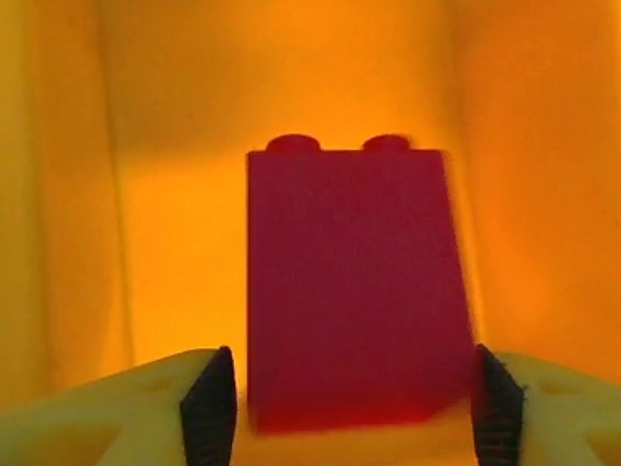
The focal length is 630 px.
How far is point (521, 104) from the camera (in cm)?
14.8
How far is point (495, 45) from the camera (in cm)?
15.7
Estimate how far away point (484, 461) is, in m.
0.085
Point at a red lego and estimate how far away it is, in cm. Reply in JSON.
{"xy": [362, 339], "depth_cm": 8.9}
